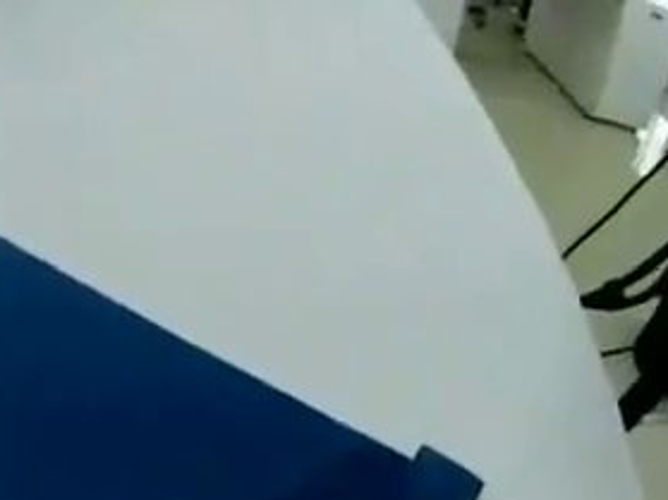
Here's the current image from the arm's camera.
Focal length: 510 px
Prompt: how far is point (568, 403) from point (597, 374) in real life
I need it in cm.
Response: roughly 2.3 centimetres

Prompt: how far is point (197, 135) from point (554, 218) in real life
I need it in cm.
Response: roughly 162.0 centimetres

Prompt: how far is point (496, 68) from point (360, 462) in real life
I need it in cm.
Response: roughly 292.2 centimetres

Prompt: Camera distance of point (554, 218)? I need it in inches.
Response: roughly 65.7 inches

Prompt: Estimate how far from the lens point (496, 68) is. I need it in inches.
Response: roughly 105.5 inches

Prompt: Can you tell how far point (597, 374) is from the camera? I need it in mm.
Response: roughly 180 millimetres

